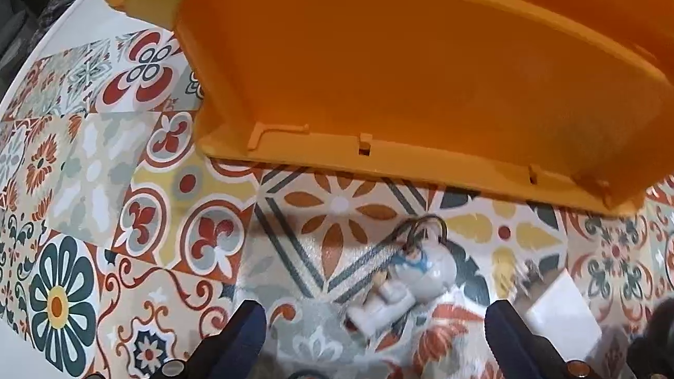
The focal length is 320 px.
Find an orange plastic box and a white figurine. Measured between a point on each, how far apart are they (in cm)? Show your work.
Orange plastic box: at (463, 26), depth ≈ 7.6 cm
White figurine: at (420, 272), depth ≈ 12.7 cm
Offset across the image ≈ 7.6 cm
Depth offset = 12.7 − 7.6 = 5.1 cm
Total distance = √(offset across the image² + depth offset²) = √(7.6² + 5.1²) = 9.2 cm
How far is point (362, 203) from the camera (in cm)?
16.7
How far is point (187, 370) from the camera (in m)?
0.070
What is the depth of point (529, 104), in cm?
11.1
